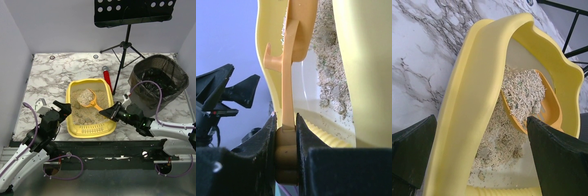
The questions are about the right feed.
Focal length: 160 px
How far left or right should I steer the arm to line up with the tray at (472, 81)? Left by 14 mm
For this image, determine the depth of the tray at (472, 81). Approximately 220 mm
